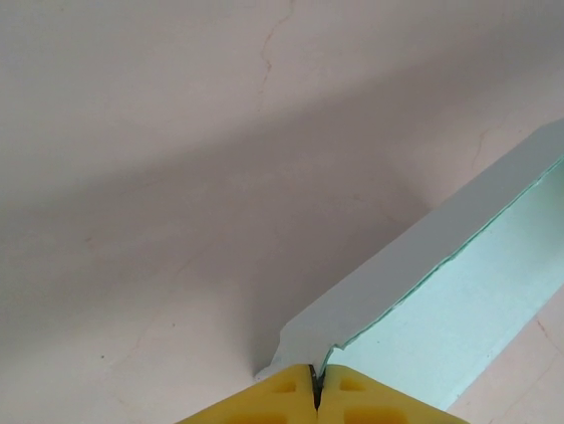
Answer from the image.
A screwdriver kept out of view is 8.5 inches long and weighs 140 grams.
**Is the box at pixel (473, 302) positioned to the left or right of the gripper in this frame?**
right

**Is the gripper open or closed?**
The gripper is closed, with its fingers pressed together at the bottom of the photo.

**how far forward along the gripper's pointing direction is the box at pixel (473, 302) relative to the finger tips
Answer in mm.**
59

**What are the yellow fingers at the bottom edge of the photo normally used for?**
They are normally used for gripping and holding objects.

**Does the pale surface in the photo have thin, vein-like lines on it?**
Yes, thin brownish lines run across the pale surface.

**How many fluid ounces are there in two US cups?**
16 fluid ounces

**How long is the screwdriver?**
8.5 inches

